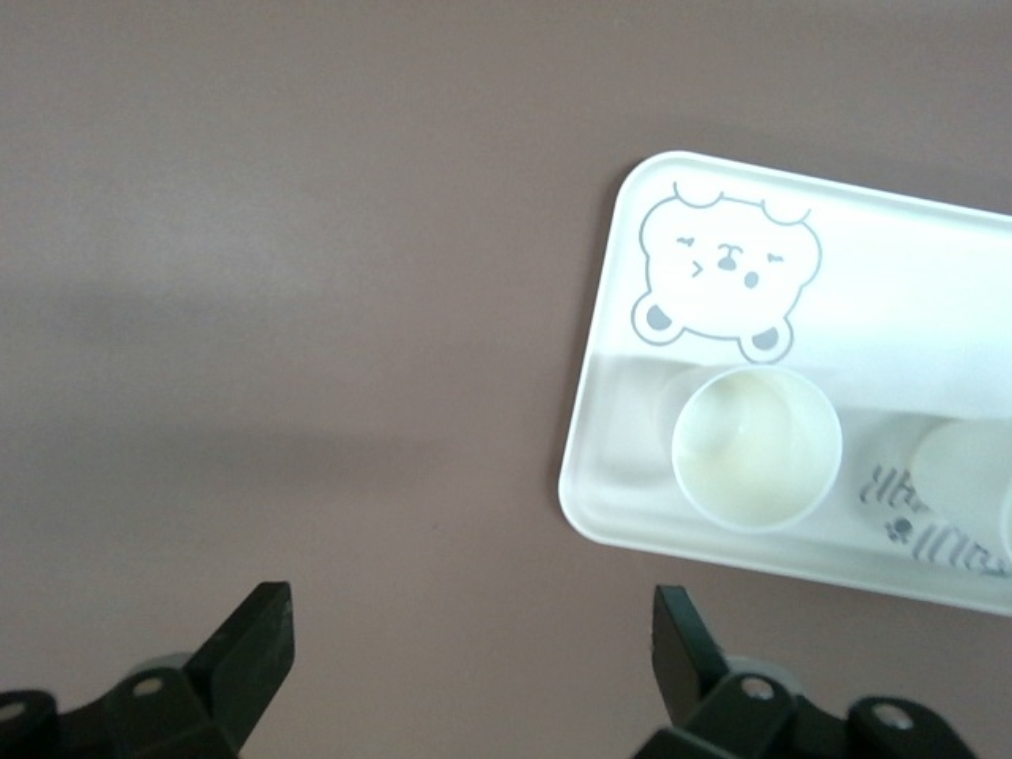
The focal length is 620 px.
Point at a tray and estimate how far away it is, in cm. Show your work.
Location: (870, 291)
Edge pixels: (780, 573), (849, 185)
Size in the image = sqrt((849 - 780)^2 + (573 - 185)^2) = 394 px
Physical size ≈ 22.4 cm
Depth = focal length * physical size / size in the image = 620 * 22.4 / 394 = 35.2 cm
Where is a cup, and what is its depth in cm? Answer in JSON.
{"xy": [753, 430], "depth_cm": 35.6}
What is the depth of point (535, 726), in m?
0.382
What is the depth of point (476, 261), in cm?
34.5
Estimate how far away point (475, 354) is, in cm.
35.2
